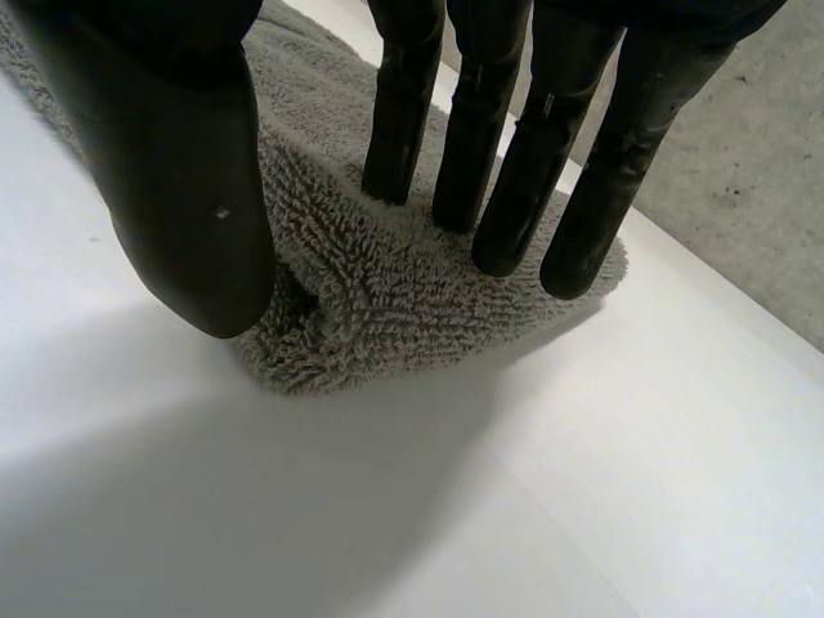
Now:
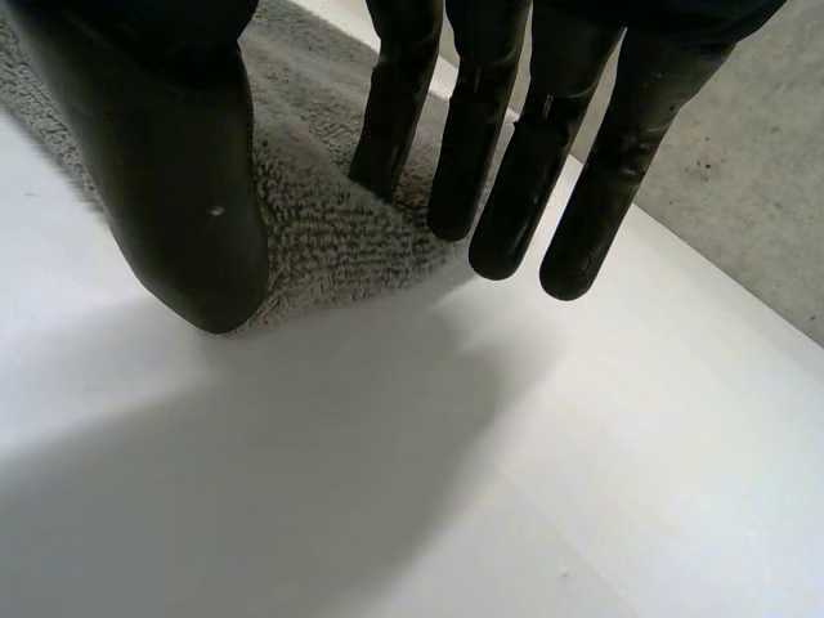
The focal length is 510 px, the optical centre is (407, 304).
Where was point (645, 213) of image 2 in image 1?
[671, 236]
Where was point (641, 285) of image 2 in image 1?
[671, 313]
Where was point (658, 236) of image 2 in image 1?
[686, 262]
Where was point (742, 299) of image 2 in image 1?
[772, 328]
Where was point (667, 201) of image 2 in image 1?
[694, 226]
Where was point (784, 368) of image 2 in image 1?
[819, 402]
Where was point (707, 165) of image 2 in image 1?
[736, 191]
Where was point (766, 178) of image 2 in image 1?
[798, 205]
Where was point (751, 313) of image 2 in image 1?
[782, 343]
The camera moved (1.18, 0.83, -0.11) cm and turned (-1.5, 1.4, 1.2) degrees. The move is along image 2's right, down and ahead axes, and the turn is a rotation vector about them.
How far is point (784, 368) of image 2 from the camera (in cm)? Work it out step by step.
Same point in image 1: (819, 402)
Lens distortion: small
Corrected for the turn = (819, 402) rotated by (1.5, -1.4, -1.2) degrees = (799, 378)
Parallax in x = 799 - 784 = 15 px
Pixels from centre = 799 - 407 = 392 px
Depth = (focal length * move right - pixels from centre * move ahead) / parallax = (510 * 1.18 - 392 * (-0.11)) / 15 = (601.8 - (-43.12)) / 15 = 644.92 / 15 = 43.0 cm
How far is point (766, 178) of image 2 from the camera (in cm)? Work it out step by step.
Same point in image 1: (798, 205)
Lens distortion: small
Corrected for the turn = (798, 205) rotated by (1.5, -1.4, -1.2) degrees = (778, 185)
Parallax in x = 778 - 766 = 12 px
Pixels from centre = 778 - 407 = 371 px
Depth = (focal length * move right - pixels from centre * move ahead) / parallax = (510 * 1.18 - 371 * (-0.11)) / 12 = (601.8 - (-40.81)) / 12 = 642.61 / 12 = 53.6 cm
